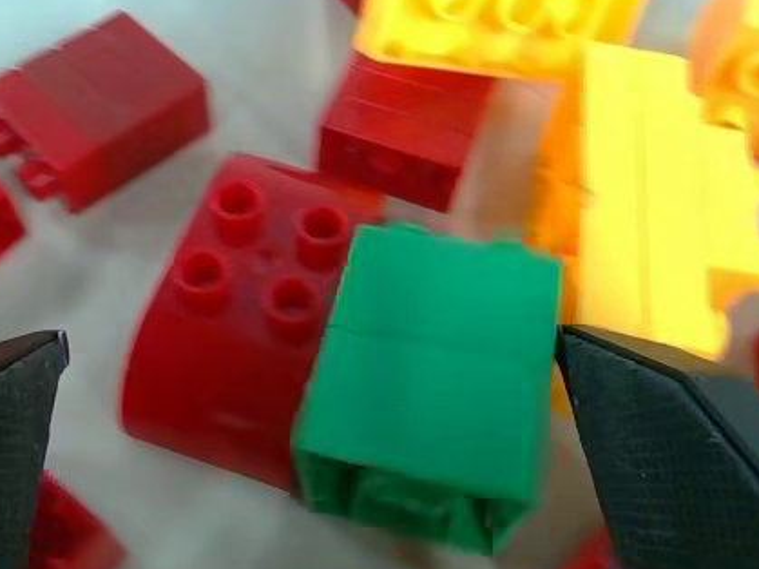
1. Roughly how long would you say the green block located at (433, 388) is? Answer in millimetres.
44 mm
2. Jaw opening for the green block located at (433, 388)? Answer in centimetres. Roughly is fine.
3 cm
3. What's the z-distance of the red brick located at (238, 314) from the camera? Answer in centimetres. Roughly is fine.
11 cm
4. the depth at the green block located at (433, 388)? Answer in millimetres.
94 mm
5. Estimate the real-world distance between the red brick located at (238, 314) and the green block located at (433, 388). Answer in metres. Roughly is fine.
0.03 m
